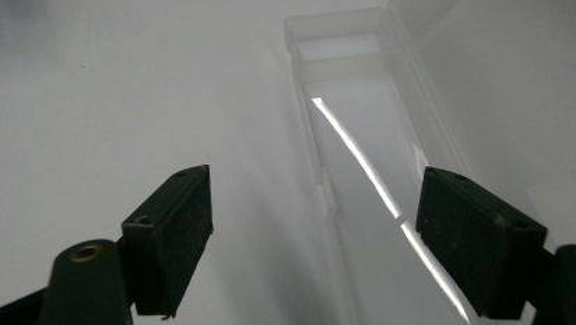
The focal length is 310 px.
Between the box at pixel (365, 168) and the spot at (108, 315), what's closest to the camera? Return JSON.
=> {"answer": "spot at (108, 315)"}
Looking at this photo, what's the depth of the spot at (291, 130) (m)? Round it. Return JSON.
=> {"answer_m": 0.19}
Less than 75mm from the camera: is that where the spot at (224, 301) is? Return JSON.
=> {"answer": false}
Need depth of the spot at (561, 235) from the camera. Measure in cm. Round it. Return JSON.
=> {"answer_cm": 13}
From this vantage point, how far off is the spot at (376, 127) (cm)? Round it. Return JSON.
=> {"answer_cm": 19}
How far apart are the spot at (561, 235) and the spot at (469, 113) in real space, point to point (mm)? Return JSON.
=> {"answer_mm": 86}
